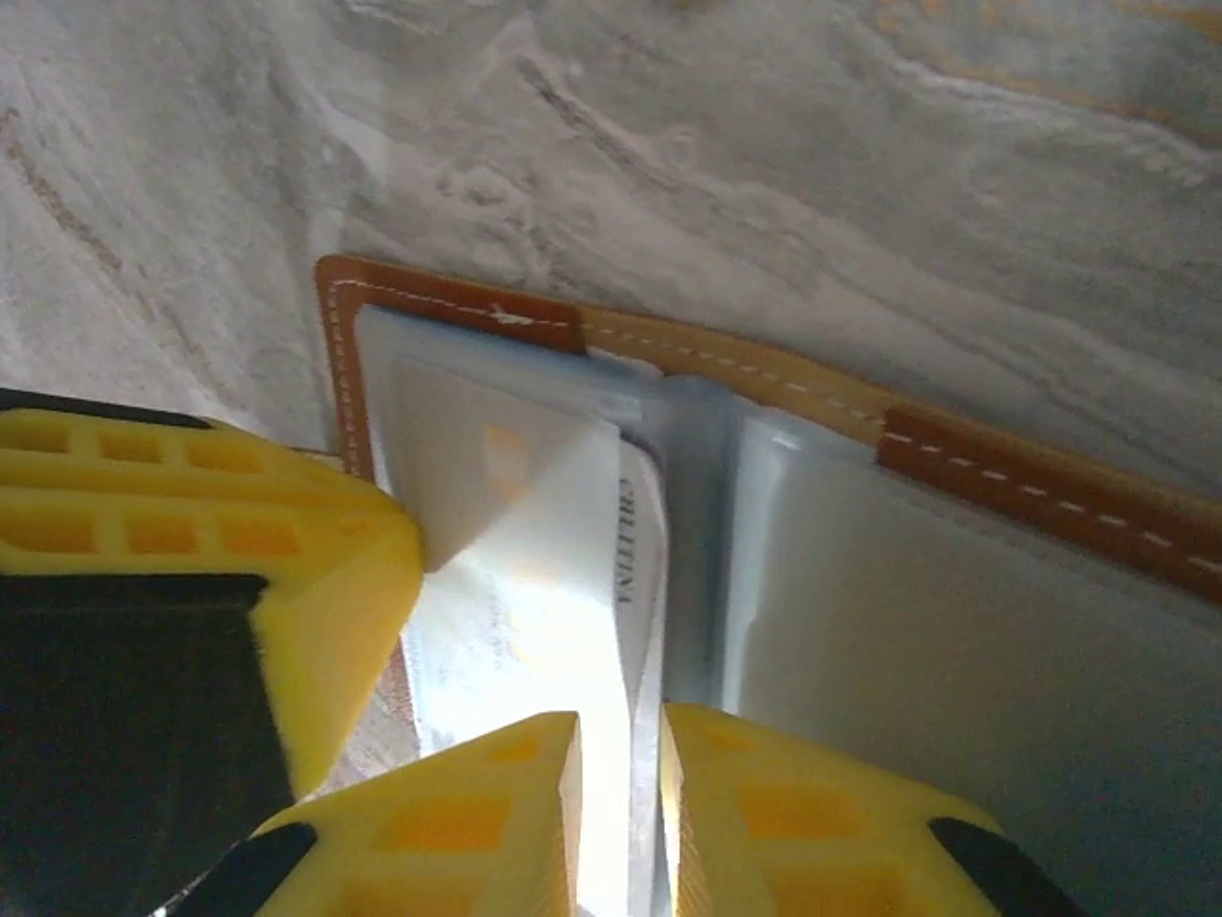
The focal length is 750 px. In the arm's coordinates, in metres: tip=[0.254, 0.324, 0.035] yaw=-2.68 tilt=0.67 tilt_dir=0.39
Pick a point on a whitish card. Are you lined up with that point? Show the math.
Whitish card: at (535, 574)
Going straight down, the gripper lands at: (669, 697)
Error right in the image: about -0.024 m
Error up in the image: about 0.011 m
Image right, in the arm's axes = (cos(yaw), sin(yaw)) = (cos(-2.68), sin(-2.68)) = (-0.895, -0.445)
Image up, in the arm's axes = (-sin(yaw), cos(yaw)) = (0.445, -0.895)
Move = error right * image right + error up * image up = -0.024 * (-0.895, -0.445) + 0.011 * (0.445, -0.895) = (0.026, 0.001) m
New position = tip + move = (0.254, 0.324) + (0.026, 0.001) = (0.280, 0.325) m
Distance to move = sqrt(0.026^2 + 0.001^2) = 0.026 m
Lined up (within 0.02 m)? 0.026 >= 0.02, so no
